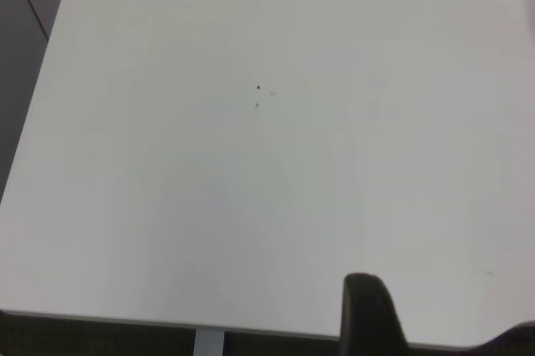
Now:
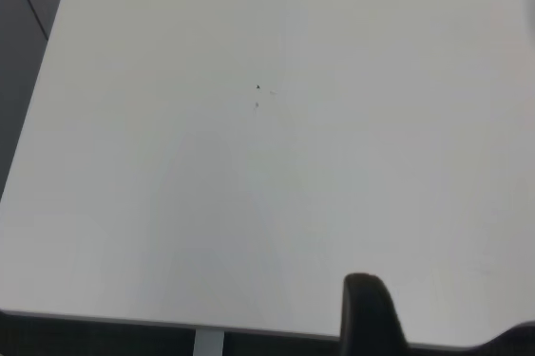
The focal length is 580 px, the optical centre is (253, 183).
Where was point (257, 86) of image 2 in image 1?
[257, 86]
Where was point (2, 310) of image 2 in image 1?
[3, 310]
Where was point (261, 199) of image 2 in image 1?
[261, 200]
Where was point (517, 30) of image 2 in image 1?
[517, 31]
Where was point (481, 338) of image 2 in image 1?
[481, 338]
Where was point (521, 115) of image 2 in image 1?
[520, 115]
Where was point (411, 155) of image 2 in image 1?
[411, 155]
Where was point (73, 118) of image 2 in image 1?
[73, 118]
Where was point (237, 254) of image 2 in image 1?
[236, 255]
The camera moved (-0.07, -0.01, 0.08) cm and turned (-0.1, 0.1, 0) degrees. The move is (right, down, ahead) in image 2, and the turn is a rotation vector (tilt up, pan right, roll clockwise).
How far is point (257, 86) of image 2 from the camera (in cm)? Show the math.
Same point in image 1: (257, 86)
Lens distortion: small
Without the rotation = (257, 86) rotated by (0.1, -0.1, 0) degrees = (256, 85)
Disparity in x = 256 − 257 = -1 px, too small to triangulate
Depth by eye ≈ 55.9 cm
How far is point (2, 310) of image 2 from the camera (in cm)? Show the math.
Same point in image 1: (3, 310)
Lens distortion: small
Without the rotation = (3, 310) rotated by (0.1, -0.1, 0) degrees = (2, 309)
Disparity in y = 309 − 310 = -1 px, too small to triangulate
Depth by eye ≈ 46.5 cm
